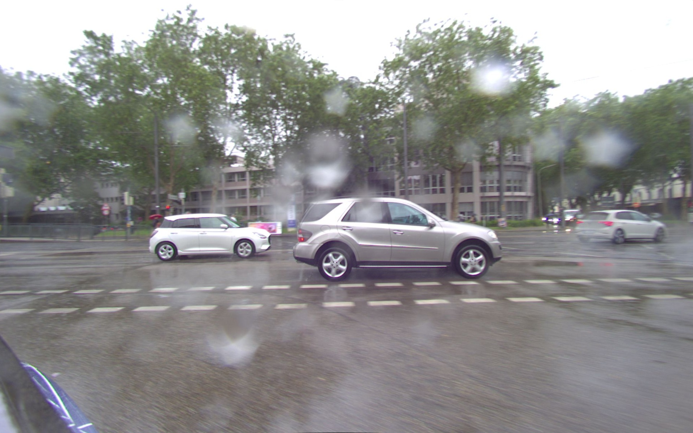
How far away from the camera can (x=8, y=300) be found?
6540 millimetres

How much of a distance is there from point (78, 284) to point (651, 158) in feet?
207

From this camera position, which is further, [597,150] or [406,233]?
[597,150]

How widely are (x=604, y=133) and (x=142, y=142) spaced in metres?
65.5

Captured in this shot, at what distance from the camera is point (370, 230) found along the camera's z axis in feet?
24.7

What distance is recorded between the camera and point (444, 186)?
1965 inches

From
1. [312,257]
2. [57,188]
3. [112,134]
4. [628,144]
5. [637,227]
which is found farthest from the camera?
[57,188]

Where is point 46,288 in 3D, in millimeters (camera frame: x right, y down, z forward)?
(-6242, 1504, 7618)

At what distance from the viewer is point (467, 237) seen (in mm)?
7617

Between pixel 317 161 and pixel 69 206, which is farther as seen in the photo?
pixel 69 206

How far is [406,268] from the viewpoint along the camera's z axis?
756 centimetres

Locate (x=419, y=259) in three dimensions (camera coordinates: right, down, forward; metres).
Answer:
(1.65, 0.90, 7.52)

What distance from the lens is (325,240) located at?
297 inches

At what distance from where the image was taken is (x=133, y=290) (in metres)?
11.3

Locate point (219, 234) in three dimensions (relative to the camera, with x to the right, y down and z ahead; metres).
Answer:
(-3.95, 0.59, 11.66)

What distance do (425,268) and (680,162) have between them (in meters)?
65.0

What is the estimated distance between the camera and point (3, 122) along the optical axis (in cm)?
4806

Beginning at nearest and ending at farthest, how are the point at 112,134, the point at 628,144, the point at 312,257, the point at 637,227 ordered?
the point at 312,257
the point at 637,227
the point at 112,134
the point at 628,144

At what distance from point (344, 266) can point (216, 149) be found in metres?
27.8

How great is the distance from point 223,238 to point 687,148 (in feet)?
186

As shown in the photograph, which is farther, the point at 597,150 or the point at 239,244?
the point at 597,150

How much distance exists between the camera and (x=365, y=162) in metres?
45.6

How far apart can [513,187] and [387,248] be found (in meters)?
45.8
